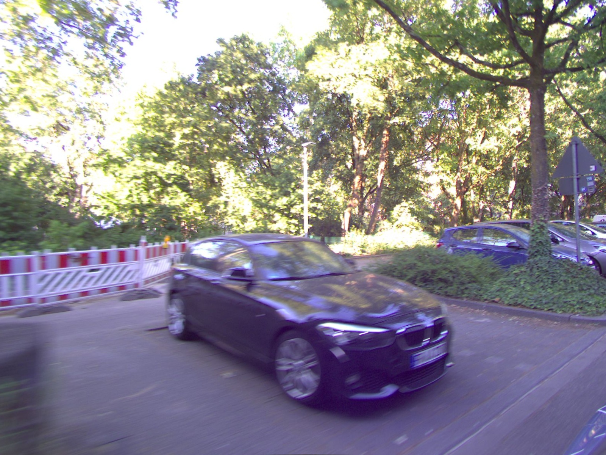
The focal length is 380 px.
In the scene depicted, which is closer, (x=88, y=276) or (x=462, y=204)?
(x=88, y=276)

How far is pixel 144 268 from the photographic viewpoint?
29.8ft

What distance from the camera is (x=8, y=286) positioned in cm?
925

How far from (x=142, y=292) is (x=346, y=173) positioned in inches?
739

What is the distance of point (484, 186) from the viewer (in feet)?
88.9

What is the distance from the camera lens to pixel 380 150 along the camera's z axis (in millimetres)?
21146

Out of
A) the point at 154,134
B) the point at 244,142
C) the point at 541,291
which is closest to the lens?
the point at 541,291

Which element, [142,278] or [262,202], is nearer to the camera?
[142,278]

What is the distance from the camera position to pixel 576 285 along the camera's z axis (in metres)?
6.41

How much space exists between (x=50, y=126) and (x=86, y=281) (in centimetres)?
3496

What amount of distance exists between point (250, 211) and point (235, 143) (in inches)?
118

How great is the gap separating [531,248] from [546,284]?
0.70 metres

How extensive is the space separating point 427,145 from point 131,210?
103ft

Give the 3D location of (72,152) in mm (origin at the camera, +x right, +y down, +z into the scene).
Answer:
(-20196, -6281, 33092)

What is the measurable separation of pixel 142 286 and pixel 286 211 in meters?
7.46

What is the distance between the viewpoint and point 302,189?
616 inches

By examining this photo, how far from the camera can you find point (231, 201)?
15.5 metres

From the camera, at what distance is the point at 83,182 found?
37.8 meters

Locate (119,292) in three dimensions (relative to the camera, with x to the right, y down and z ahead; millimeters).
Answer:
(-4572, 1561, 9430)

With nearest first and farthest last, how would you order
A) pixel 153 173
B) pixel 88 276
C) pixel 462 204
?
pixel 88 276 < pixel 153 173 < pixel 462 204

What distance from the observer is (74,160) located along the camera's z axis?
3623 centimetres

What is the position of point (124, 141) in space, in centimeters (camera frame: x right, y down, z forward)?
(-1342, -623, 2829)

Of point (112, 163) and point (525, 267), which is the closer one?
point (525, 267)
